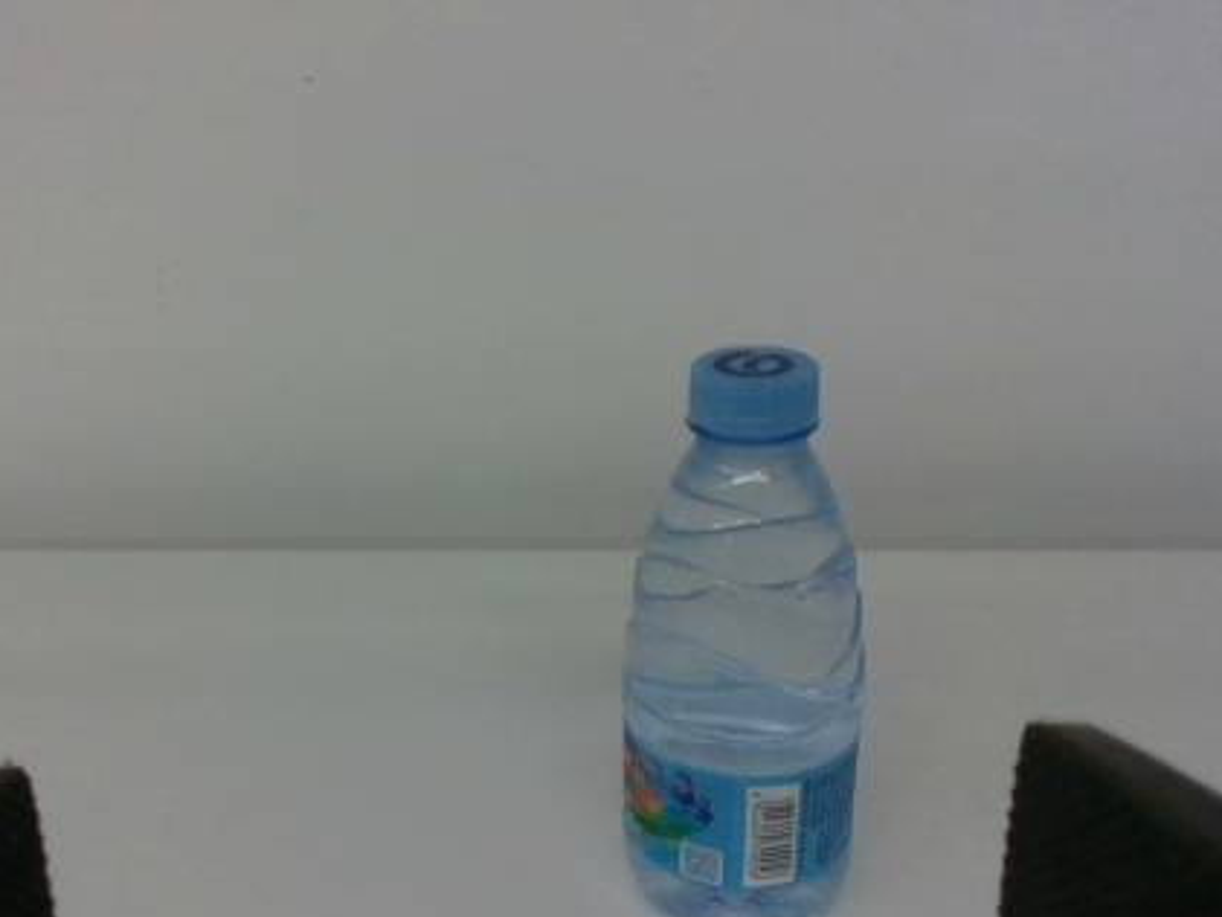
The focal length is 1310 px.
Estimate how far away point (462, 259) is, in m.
0.617
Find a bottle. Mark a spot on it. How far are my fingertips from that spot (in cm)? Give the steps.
Where the fingertips would meet: pixel (552, 870), depth ≈ 11.9 cm
Bottle: pixel (744, 636), depth ≈ 33.6 cm
Ahead = object depth - fingertip depth = 33.6 - 11.9 = 21.7 cm
Right of the fingertips ≈ 6.1 cm
Down from the fingertips ≈ -0.2 cm
Total distance = sqrt(ahead^2 + right^2 + down^2) = sqrt(21.7^2 + 6.1^2 + (-0.2)^2) = 22.5 cm
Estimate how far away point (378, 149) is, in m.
0.596
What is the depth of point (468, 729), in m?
0.486
